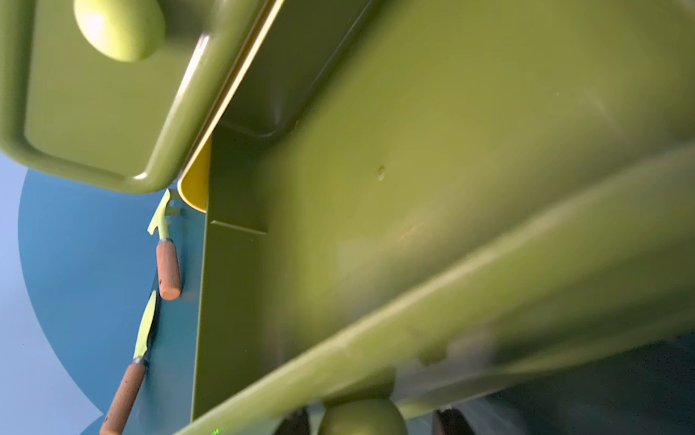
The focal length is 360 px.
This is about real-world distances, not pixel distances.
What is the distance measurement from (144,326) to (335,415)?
1.769 ft

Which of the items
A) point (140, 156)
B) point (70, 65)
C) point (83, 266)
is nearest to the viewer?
point (70, 65)

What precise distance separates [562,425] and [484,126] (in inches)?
3.05

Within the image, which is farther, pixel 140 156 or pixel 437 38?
pixel 140 156

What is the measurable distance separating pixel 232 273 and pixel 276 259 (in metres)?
0.02

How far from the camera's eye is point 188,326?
375mm

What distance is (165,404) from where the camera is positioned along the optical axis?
1.210 feet

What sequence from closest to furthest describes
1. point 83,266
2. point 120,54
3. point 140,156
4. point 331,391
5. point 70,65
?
point 331,391
point 120,54
point 70,65
point 140,156
point 83,266

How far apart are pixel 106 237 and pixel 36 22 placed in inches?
22.61

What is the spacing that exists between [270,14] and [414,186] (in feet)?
0.25

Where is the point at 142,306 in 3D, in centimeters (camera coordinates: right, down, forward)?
(-34.6, 14.2, 62.1)

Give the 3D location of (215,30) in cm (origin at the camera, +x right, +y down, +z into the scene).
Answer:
(-4.6, -6.1, 13.2)

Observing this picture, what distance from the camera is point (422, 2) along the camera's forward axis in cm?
14.2

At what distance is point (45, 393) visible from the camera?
562mm

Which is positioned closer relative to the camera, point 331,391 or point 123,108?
point 331,391

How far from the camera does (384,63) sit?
156 millimetres

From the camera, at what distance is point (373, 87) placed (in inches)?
6.29

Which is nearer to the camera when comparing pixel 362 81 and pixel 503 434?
pixel 503 434

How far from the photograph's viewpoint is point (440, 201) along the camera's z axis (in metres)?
0.11

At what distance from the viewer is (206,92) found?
0.15 metres

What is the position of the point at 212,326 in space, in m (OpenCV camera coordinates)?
(-0.063, 0.048, 0.170)

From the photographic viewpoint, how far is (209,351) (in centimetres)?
16.4
